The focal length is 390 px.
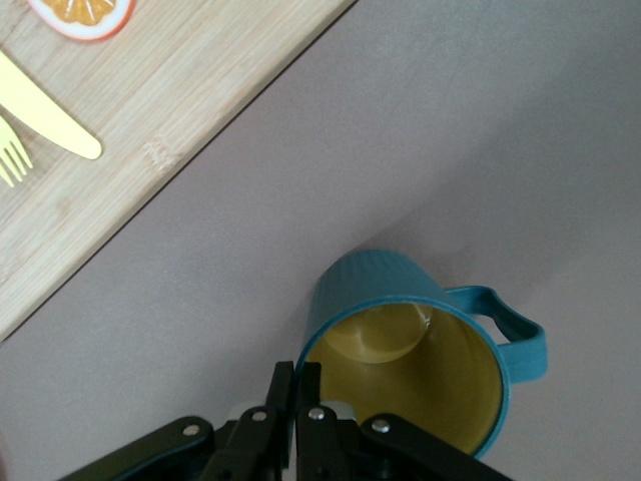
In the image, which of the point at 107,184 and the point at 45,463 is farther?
the point at 45,463

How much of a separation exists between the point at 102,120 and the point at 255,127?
0.271ft

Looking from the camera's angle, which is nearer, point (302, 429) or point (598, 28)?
point (302, 429)

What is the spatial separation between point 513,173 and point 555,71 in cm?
5.7

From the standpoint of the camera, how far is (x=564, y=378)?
23.9 centimetres

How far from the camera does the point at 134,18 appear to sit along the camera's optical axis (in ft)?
0.649

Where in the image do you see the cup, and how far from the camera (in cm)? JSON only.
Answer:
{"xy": [416, 340], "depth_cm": 23.0}

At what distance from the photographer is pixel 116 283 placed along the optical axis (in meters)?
0.247

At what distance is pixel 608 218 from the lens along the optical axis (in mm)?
218

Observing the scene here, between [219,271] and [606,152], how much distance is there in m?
0.232

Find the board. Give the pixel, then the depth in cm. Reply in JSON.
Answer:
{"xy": [180, 129], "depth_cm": 20.9}

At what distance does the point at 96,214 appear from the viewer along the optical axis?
0.224 m

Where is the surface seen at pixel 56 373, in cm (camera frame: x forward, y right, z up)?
(26.5, -18.4, -9.0)

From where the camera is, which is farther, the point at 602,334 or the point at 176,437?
the point at 602,334

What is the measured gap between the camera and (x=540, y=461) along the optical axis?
0.828 ft

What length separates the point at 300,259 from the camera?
236mm

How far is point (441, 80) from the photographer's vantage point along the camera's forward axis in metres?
0.210

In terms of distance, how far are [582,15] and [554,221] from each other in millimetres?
108

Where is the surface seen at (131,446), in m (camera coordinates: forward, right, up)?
(0.102, -0.051, -0.054)
